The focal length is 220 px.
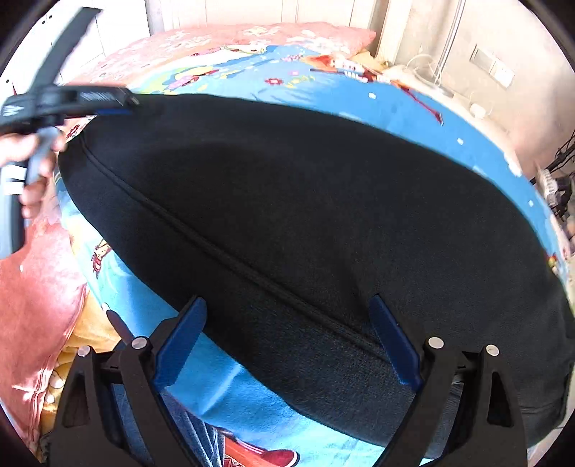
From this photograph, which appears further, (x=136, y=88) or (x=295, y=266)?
(x=136, y=88)

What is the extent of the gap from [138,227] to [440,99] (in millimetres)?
743

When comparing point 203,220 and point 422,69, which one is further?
point 422,69

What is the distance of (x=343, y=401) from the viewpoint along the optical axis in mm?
89

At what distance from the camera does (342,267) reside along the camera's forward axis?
12.3 cm

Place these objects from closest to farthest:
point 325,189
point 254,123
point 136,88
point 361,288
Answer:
point 361,288 → point 325,189 → point 254,123 → point 136,88

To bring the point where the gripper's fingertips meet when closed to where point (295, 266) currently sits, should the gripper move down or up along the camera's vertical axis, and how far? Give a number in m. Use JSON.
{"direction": "up", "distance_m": 0.021}

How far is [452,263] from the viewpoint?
12.6cm

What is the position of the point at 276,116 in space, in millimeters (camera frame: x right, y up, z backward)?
(-12, 117, -191)

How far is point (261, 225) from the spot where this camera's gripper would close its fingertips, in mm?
48

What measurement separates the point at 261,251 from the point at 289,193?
1.79 inches

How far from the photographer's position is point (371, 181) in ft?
0.51

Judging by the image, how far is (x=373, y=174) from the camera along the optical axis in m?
0.16

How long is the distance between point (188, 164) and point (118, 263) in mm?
104

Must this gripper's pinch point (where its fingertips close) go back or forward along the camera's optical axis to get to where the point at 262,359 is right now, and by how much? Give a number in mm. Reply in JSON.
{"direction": "back", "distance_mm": 29}

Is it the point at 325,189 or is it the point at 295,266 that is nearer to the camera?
the point at 295,266

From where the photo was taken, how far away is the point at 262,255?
12.4 cm

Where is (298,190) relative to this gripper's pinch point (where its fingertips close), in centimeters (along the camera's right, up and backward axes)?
(0.5, 6.8, -1.7)

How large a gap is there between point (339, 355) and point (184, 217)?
4.92 inches

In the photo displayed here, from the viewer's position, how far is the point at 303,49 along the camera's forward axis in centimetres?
41.7

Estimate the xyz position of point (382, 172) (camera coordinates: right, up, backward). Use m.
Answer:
(0.074, 0.052, -0.159)

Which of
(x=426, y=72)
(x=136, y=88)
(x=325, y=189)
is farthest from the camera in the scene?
(x=426, y=72)

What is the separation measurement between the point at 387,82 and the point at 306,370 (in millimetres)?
484

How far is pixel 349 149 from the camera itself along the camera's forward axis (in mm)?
170

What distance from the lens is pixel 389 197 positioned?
0.485 feet

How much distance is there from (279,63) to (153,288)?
1.517ft

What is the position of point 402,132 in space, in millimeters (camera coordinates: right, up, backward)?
(152, 141, -245)
